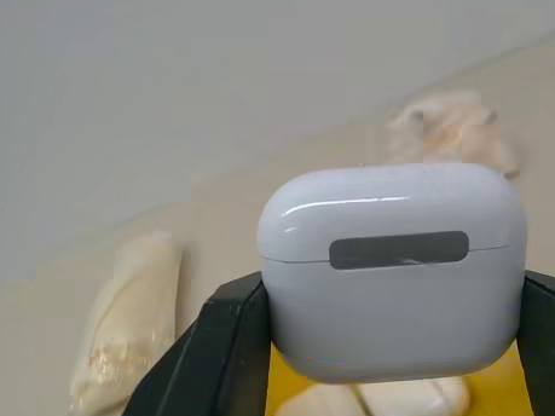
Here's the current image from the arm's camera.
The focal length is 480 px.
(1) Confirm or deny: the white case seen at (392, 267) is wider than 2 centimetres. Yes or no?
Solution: yes
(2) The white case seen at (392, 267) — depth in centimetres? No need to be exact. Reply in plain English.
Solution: About 8 centimetres from the camera.
